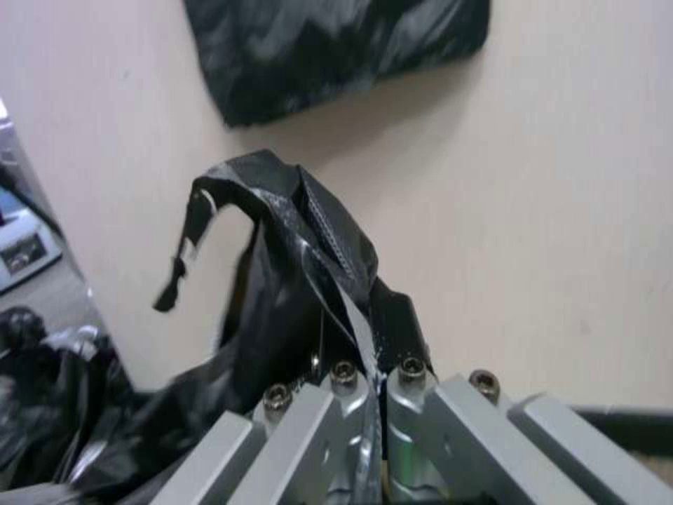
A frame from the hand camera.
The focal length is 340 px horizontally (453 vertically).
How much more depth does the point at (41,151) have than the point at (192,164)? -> approx. 0.079 meters
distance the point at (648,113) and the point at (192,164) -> approx. 0.541 meters
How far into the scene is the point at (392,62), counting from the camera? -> approx. 0.336 meters
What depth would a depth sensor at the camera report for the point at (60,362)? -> approx. 0.640 meters
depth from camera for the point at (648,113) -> approx. 0.334 meters
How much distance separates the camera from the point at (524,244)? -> approx. 0.418 meters
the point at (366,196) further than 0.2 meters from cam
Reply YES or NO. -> YES
